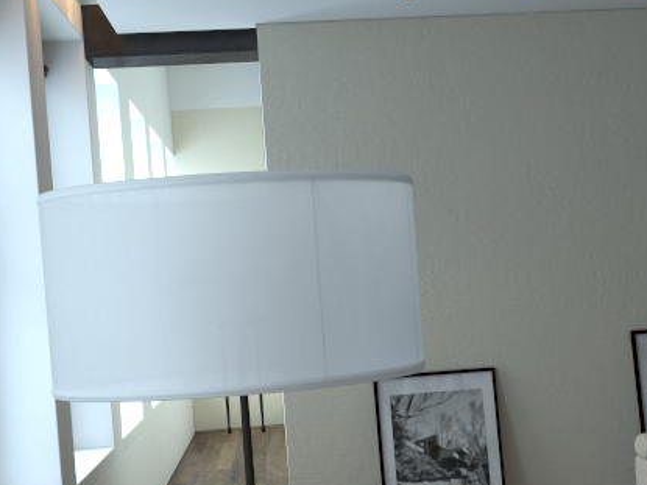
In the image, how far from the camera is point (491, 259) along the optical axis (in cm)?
787

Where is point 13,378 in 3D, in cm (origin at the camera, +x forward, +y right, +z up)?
(610, -133, -59)

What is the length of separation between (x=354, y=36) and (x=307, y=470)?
246 centimetres

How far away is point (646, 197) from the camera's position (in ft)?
26.0

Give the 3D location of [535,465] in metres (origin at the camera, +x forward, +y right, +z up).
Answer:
(7.85, 1.22, -1.29)

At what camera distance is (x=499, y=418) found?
7.85 meters

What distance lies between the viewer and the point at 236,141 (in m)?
15.3

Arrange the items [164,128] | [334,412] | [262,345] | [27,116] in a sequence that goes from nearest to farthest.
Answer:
[262,345] < [27,116] < [334,412] < [164,128]

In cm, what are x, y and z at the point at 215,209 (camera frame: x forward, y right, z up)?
(232, -18, 5)

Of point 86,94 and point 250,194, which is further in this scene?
point 86,94

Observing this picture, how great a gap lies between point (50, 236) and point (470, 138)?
5.58m

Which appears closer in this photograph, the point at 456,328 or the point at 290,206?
the point at 290,206

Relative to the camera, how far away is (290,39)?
310 inches

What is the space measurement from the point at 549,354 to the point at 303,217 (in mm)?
5718

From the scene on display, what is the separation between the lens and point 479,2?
7.57 m

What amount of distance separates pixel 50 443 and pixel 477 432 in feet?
8.69

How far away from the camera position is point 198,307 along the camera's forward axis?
7.61 feet

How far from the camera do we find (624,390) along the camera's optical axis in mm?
7881

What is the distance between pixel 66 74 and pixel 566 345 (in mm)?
3240

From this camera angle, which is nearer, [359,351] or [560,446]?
[359,351]

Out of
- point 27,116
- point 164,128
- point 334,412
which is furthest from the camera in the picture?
point 164,128

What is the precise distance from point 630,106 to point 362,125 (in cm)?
156

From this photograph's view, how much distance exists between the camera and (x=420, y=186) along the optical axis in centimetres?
787
